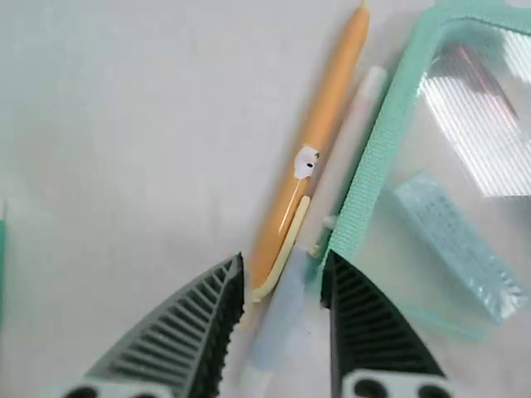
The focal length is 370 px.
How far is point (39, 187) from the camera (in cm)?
18.5
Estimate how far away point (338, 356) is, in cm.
8.5
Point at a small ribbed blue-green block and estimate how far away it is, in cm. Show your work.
Location: (456, 240)
Edge pixels: (405, 182), (512, 313)
Apparent span = √((512 − 405)² + (313 − 182)²) = 169 px
Actual span ≈ 6.7 cm
Depth = focal length × actual span / apparent span = 370 × 6.7 / 169 = 14.7 cm
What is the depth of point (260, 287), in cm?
15.8
